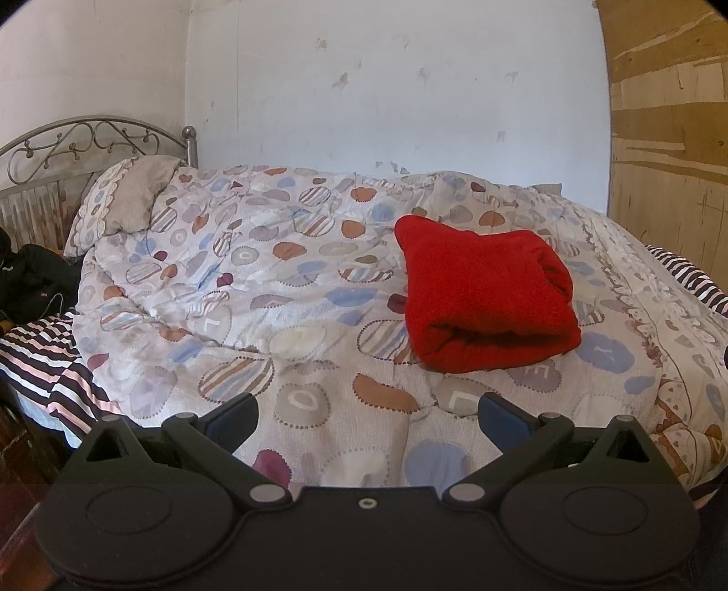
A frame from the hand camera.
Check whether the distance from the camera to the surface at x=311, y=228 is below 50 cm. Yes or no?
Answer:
No
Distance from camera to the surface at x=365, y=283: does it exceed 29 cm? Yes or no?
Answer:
Yes
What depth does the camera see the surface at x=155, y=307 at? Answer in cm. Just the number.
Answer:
51.3
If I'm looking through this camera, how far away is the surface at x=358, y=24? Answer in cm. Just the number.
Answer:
126.1
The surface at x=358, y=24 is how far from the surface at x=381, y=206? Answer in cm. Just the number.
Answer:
133.9
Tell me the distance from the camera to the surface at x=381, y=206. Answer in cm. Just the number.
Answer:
73.8
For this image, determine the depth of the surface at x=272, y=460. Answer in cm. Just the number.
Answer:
22.1
